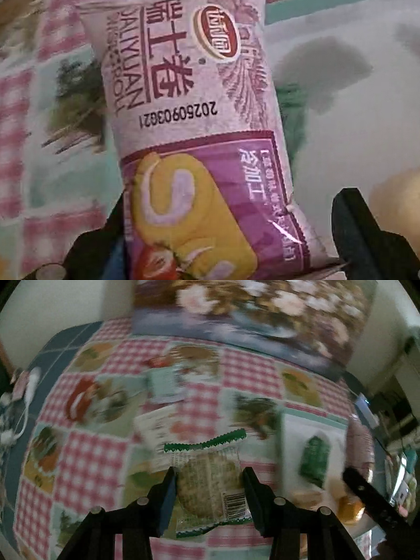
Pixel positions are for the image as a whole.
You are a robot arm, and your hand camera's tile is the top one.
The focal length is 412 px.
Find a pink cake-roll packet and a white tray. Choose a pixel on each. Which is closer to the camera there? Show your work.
Pink cake-roll packet: pixel (195, 144), depth ≈ 9.3 cm
White tray: pixel (363, 44), depth ≈ 23.0 cm
Comparison: 9.3 < 23.0
Closer to the camera: pink cake-roll packet
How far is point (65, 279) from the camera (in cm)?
7.1
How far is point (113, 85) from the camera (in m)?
0.10
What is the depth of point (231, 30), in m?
0.11
